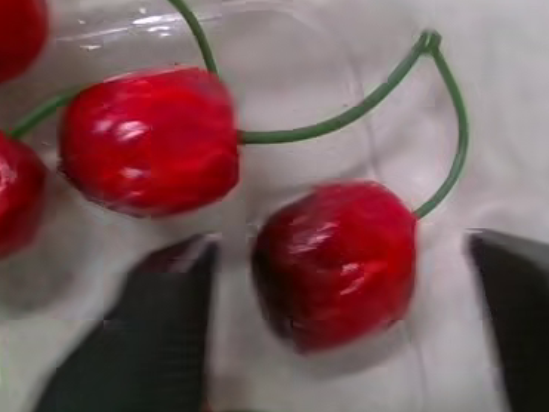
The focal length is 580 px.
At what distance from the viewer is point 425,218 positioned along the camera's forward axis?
0.121 meters

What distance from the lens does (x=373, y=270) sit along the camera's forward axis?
0.099 metres

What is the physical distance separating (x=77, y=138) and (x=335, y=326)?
53mm

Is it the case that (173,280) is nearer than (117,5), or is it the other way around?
(173,280)

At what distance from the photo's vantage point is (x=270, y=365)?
0.117 m

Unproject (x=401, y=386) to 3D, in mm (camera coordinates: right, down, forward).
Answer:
(26, 37, 118)

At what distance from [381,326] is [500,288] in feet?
0.079

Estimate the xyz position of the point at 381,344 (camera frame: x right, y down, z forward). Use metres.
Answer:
(0.022, 0.029, 0.120)

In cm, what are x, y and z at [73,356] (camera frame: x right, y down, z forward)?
(-2.5, 1.9, 7.4)

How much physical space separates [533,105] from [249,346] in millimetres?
78

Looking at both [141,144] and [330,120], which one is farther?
[330,120]

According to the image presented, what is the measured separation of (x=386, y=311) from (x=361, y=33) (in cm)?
5.6

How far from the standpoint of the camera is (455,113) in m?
0.121

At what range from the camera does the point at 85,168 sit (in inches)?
3.67

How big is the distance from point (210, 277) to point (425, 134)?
54 mm

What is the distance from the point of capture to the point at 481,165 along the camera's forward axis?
0.121m

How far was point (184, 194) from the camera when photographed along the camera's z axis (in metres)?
0.097

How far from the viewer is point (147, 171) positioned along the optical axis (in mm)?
93

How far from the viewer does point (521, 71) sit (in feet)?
0.397

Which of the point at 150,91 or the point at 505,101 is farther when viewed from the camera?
the point at 505,101

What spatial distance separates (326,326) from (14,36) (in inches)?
2.85
